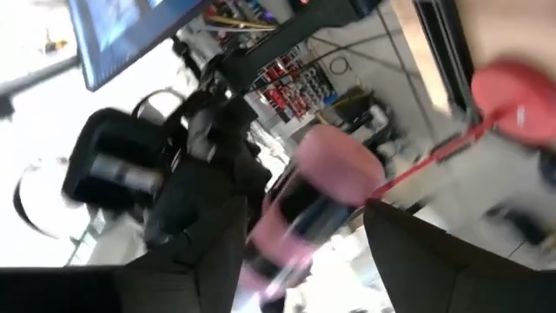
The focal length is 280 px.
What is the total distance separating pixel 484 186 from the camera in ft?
9.69

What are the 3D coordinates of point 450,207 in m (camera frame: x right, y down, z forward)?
(2.691, 0.763, 4.421)

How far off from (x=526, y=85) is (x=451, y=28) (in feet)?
0.47

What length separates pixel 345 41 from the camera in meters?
3.66

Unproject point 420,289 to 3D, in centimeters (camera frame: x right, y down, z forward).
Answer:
(3.5, 3.3, 7.0)

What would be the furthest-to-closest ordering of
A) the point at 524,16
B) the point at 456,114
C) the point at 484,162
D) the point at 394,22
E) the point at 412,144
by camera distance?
the point at 412,144, the point at 484,162, the point at 394,22, the point at 456,114, the point at 524,16

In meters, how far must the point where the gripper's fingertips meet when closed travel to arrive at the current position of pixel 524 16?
0.43

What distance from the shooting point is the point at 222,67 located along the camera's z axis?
1.693ft

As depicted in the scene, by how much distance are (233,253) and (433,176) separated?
14.950 ft

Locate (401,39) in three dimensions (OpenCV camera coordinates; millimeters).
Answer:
(1077, -1061, 2480)

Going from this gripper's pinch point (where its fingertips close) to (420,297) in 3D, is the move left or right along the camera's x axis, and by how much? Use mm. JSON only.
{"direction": "right", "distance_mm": 25}

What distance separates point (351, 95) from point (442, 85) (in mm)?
4089

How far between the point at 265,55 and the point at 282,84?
6.16 metres

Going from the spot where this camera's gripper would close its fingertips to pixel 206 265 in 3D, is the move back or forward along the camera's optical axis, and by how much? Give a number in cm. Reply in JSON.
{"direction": "back", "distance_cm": 4.5}

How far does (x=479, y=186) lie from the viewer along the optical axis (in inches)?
120.40

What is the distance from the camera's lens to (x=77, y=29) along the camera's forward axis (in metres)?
0.78

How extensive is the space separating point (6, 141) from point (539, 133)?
2.97 metres

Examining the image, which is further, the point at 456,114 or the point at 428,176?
the point at 428,176

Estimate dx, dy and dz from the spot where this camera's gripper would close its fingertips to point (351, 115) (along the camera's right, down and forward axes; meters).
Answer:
(1.107, -0.711, 4.324)

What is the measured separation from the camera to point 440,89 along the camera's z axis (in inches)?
24.88

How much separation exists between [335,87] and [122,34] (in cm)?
531.4

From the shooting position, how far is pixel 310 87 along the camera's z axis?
6.13m

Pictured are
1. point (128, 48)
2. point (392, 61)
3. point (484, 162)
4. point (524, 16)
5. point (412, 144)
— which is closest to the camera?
point (524, 16)

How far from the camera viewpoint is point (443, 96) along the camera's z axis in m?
0.64

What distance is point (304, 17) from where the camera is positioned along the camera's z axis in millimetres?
436

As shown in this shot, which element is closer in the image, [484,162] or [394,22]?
[394,22]

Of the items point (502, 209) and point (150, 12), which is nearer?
point (150, 12)
